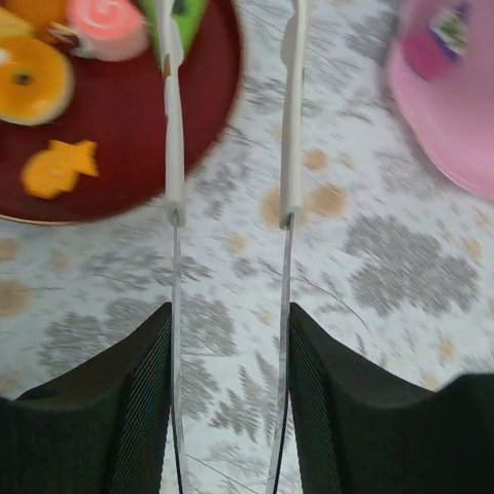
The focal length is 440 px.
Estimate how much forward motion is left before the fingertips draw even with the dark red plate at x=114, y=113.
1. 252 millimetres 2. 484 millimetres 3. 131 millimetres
1.
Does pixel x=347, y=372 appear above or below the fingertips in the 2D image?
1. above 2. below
2.
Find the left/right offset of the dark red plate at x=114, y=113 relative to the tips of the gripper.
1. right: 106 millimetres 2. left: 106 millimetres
2.
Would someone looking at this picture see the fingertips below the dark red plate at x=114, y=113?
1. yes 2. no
1.
